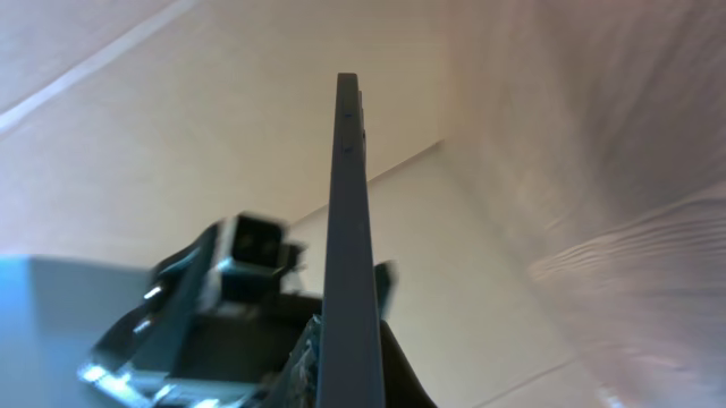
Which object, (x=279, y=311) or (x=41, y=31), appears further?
(x=41, y=31)

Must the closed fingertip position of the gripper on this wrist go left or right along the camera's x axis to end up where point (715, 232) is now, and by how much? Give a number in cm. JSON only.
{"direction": "right", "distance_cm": 25.3}

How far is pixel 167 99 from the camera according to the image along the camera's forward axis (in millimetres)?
461

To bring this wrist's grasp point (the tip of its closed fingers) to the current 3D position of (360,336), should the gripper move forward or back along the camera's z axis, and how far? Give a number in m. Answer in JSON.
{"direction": "back", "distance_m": 0.030}

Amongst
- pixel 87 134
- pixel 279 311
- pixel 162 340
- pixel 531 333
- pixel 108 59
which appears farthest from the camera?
pixel 531 333

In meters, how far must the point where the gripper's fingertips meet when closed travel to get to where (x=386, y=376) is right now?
0.033

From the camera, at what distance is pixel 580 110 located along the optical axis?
325 millimetres

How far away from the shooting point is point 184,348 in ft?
0.658

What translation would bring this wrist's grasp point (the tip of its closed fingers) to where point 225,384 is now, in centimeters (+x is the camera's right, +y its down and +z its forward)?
(-7.1, 6.2, 10.0)

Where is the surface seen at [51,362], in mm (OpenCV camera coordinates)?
(-2013, 1047, 2383)

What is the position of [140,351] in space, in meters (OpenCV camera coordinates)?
(-0.103, 0.070, 0.171)

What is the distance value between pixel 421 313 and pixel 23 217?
2.764ft

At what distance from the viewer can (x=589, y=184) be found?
37.9 centimetres

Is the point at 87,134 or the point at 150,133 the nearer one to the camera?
the point at 87,134

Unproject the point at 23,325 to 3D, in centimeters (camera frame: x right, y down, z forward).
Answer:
(-228.7, 84.2, 248.1)

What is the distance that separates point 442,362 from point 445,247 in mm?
295

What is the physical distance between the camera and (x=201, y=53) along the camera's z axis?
0.423m

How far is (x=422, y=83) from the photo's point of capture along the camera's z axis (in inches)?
27.15

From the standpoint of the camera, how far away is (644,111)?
0.258m

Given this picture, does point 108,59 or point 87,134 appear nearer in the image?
point 108,59

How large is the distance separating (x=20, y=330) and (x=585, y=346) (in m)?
3.290

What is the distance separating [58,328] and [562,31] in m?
3.273

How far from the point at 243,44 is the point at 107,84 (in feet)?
0.514

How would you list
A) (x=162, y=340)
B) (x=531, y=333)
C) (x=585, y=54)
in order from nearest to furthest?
(x=162, y=340) → (x=585, y=54) → (x=531, y=333)

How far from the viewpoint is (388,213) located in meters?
1.049

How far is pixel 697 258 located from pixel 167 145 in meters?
0.615

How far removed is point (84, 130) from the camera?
448 millimetres
